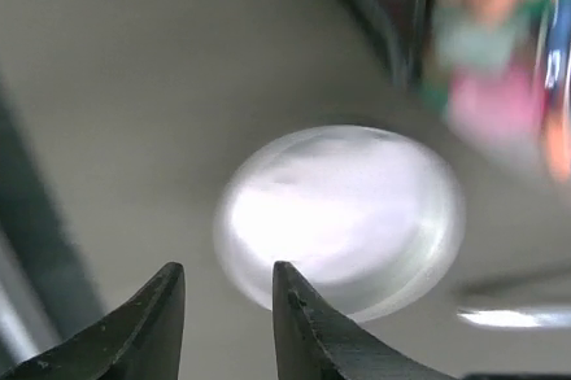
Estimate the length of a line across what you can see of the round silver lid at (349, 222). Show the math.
Real size ≈ 9.8 cm
Opposite edges: (220, 204), (461, 238)
Size in the image = √((461 - 220)² + (238 - 204)²) = 243 px
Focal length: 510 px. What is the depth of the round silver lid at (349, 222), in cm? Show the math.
Distance = focal length · real size / size in the image = 510 · 9.8 / 243 = 20.6 cm
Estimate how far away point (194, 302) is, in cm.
21.9
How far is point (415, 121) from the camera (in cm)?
18.0
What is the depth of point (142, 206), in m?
0.196
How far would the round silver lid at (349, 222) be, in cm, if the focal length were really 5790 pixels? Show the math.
Distance = focal length · real size / size in the image = 5790 · 9.8 / 243 = 233.5 cm
